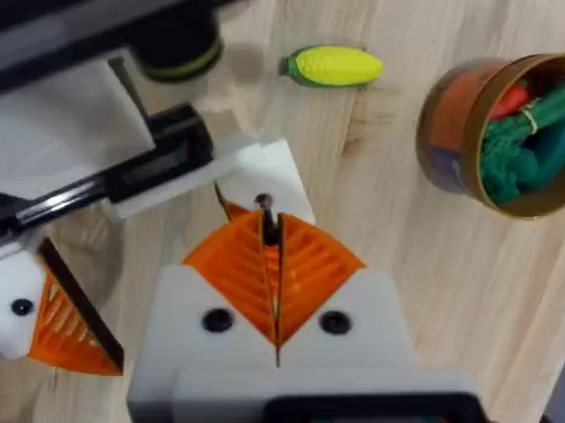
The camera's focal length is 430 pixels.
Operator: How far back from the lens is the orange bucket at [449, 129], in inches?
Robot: 15.0 in.
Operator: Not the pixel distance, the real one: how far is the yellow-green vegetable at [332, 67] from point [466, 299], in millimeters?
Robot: 335 mm.
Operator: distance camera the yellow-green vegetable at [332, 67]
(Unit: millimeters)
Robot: 360 mm.
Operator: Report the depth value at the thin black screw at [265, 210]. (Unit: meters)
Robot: 0.191 m.
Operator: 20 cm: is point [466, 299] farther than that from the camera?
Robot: Yes.
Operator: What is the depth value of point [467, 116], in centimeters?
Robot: 36.0 cm.
